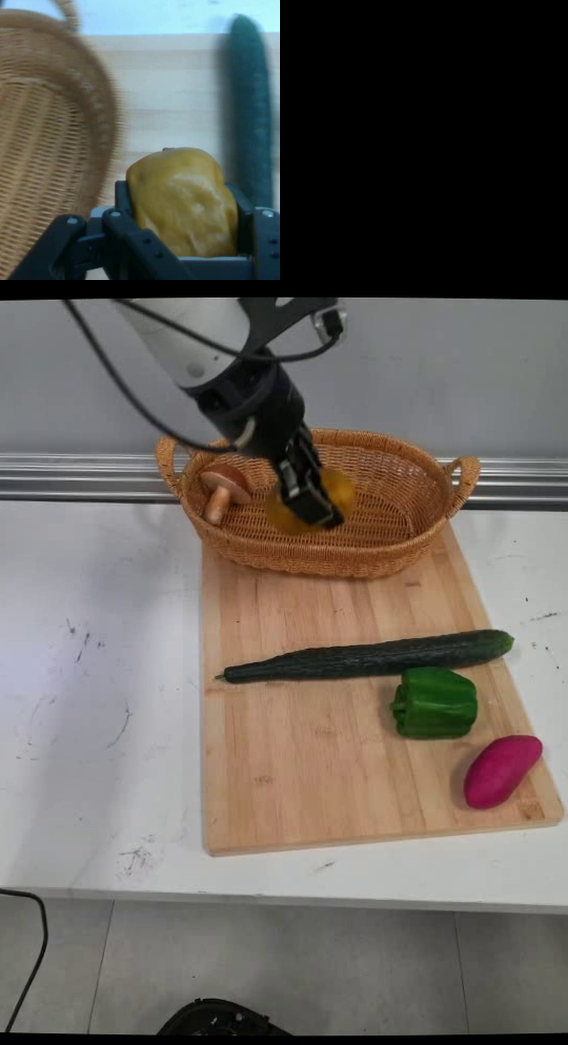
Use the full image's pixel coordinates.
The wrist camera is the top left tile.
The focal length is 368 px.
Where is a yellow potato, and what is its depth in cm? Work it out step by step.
Location: (184, 200)
Edges: (133, 206), (236, 200)
Size in the image = √((236 − 133)² + (206 − 200)²) = 103 px
Actual size ≈ 4.2 cm
Distance = focal length × actual size ÷ size in the image = 368 × 4.2 ÷ 103 = 15.0 cm
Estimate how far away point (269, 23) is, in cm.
40.3
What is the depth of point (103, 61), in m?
0.338
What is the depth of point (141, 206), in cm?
15.1
